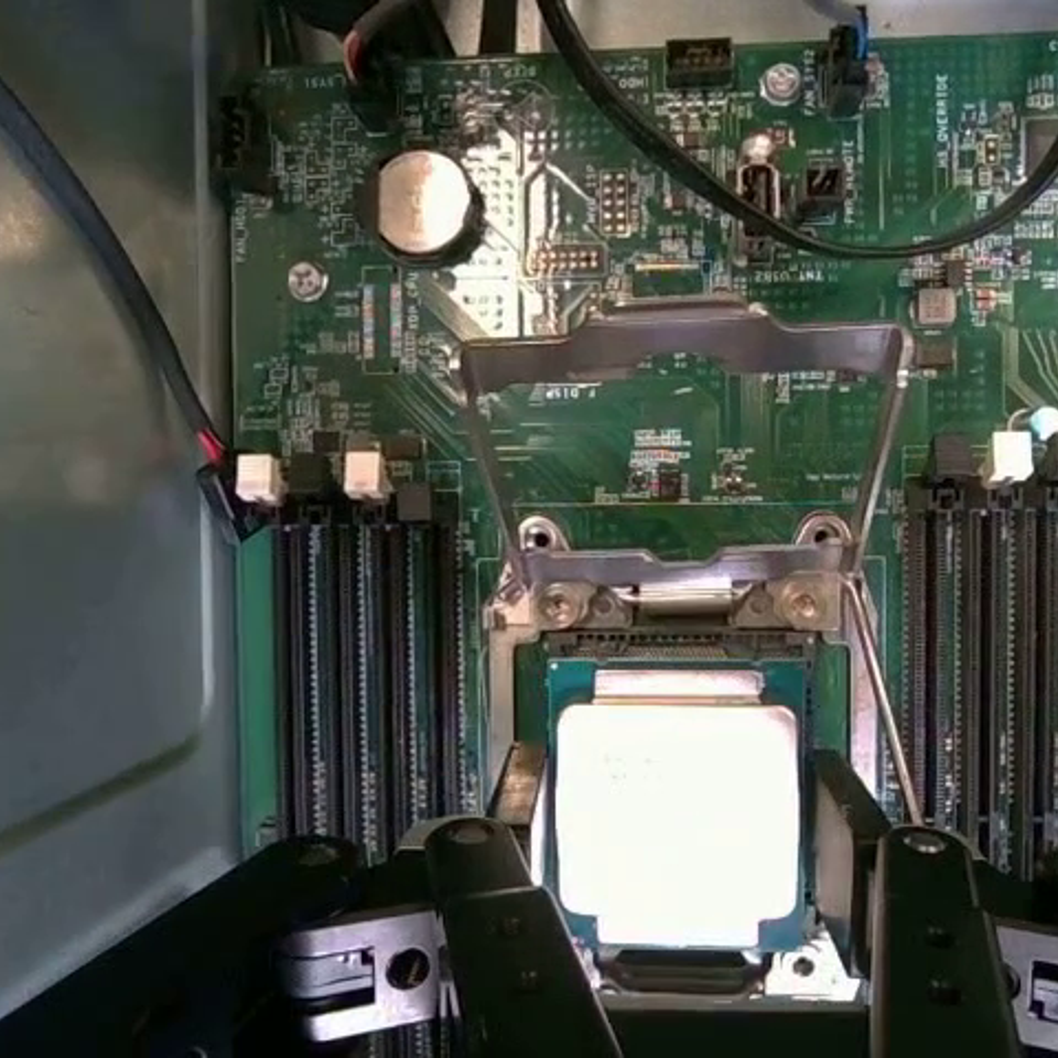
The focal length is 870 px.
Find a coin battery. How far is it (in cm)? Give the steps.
Location: (419, 203)
Endpoints: (389, 157), (462, 262)
Size in the image = √((462 - 389)² + (262 - 157)²) = 128 px
Real size ≈ 2.4 cm
Distance = focal length × real size / size in the image = 870 × 2.4 / 128 = 16.3 cm
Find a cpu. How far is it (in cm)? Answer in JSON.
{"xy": [675, 827], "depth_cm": 14.1}
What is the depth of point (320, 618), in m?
0.18
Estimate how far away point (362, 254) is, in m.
0.17
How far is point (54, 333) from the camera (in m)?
0.13
